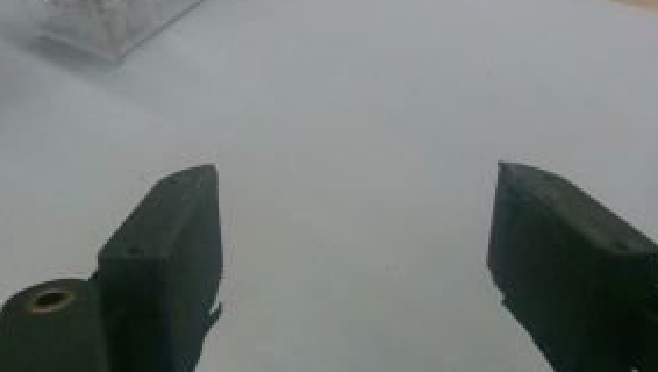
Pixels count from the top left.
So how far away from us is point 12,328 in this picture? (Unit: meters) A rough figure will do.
Somewhere near 0.06 meters.
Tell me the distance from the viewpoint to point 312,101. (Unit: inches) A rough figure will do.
The camera is 11 inches from point 312,101.
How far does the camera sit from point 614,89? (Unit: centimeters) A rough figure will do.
Depth: 28 centimeters.
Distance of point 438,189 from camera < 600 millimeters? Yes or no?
yes
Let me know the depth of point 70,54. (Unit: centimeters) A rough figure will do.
32 centimeters.
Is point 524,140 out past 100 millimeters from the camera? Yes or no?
yes
